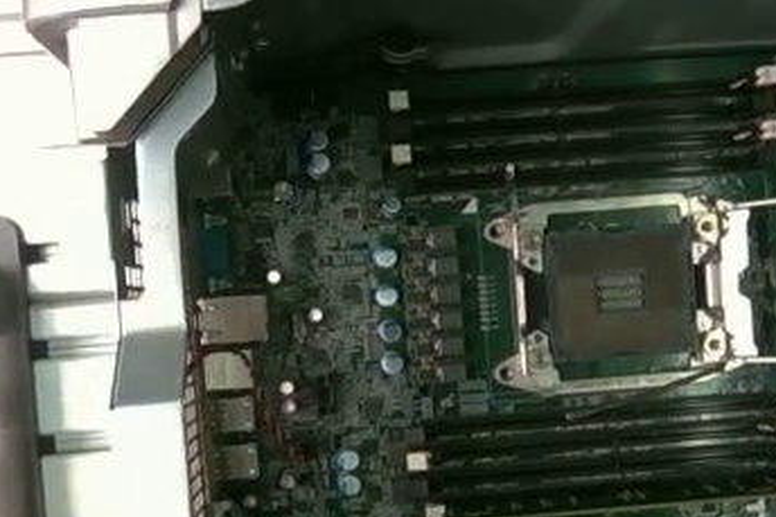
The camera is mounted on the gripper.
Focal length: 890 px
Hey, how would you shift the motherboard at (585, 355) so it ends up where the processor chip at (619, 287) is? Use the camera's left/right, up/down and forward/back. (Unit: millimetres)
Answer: right by 13; up by 27; forward by 0
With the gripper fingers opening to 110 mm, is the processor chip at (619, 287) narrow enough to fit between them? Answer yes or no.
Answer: yes
